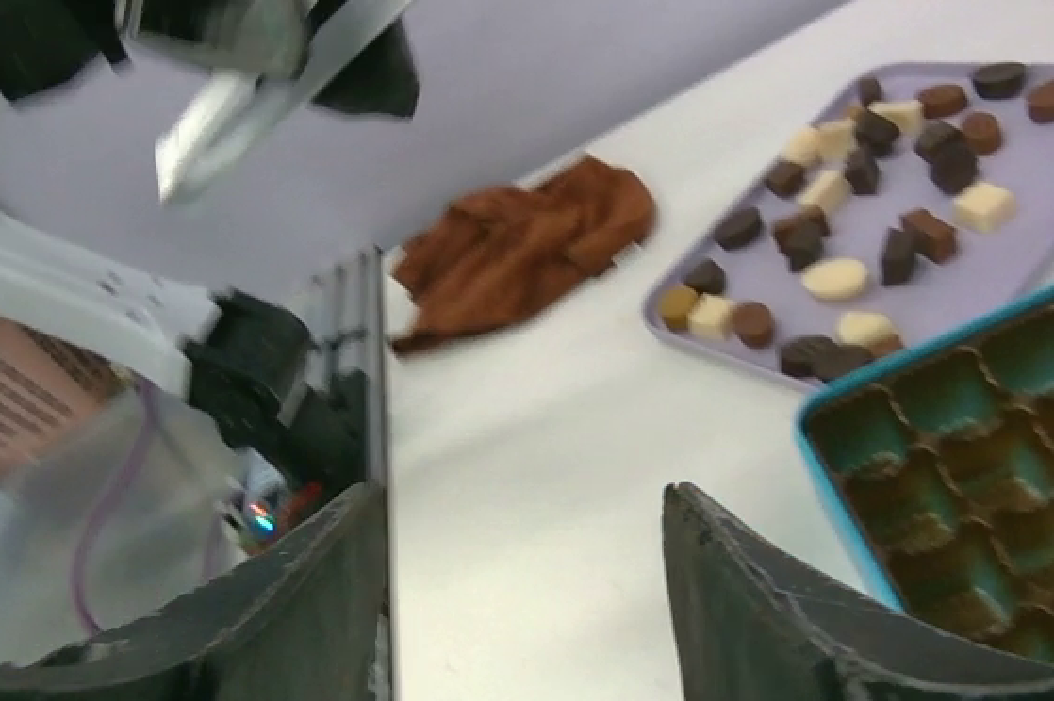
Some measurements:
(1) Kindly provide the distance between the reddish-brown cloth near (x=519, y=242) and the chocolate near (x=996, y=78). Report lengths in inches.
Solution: 14.3
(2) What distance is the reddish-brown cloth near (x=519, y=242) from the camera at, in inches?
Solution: 26.7
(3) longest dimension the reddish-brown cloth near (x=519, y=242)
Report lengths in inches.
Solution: 8.9
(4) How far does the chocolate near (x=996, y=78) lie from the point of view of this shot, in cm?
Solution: 55.5
